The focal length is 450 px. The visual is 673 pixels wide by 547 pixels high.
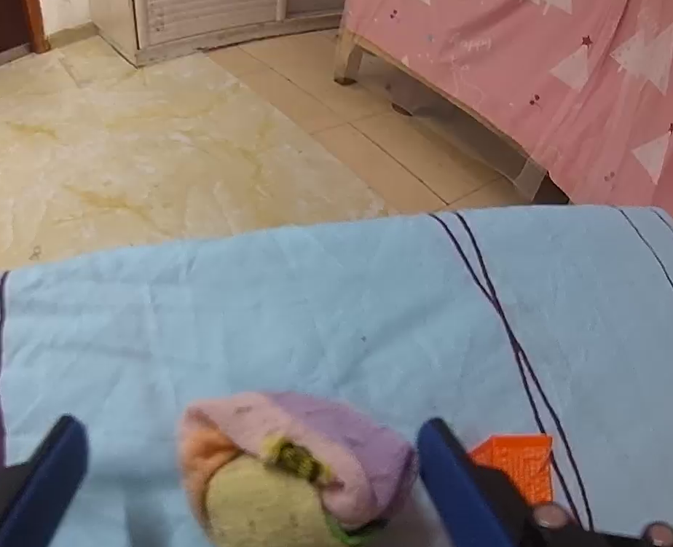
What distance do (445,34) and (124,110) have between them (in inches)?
46.57

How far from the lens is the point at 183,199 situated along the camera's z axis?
1.225 meters

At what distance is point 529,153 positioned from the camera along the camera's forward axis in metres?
1.300

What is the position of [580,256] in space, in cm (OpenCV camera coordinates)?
(13.9, -1.2, 22.8)

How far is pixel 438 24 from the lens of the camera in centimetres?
134.3

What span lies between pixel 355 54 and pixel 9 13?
1685mm

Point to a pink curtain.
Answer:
(608, 30)

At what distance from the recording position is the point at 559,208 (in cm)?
25.0

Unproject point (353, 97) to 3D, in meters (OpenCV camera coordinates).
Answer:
(0.091, -0.719, 1.753)

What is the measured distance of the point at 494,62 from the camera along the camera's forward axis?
1.274 m

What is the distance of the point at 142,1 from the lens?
1.467 metres

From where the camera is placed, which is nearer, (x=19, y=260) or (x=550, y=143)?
(x=19, y=260)

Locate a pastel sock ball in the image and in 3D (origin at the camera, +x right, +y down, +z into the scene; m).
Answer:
[287,490], at (-0.010, 0.050, 0.095)

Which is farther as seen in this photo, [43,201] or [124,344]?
[43,201]

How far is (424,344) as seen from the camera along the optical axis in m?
0.168

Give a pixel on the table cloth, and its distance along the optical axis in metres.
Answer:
[170, 323], 0.151 metres

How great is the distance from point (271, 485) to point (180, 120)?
1.589 meters

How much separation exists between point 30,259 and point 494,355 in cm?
120.7

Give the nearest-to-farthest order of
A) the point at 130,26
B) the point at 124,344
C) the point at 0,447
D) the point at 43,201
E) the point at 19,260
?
the point at 0,447
the point at 124,344
the point at 19,260
the point at 43,201
the point at 130,26

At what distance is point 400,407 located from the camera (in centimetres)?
15.0
